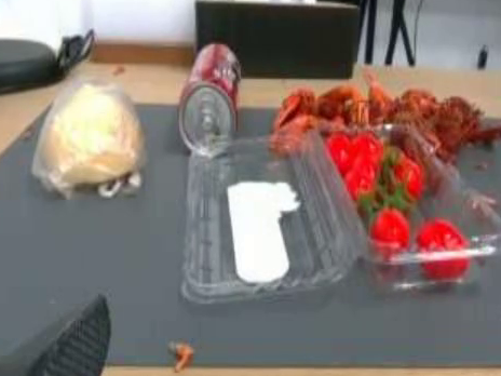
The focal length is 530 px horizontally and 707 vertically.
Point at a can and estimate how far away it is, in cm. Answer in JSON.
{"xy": [213, 84], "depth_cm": 48.0}
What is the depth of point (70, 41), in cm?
74.0
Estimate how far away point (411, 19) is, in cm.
284.7
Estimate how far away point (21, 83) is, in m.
0.639
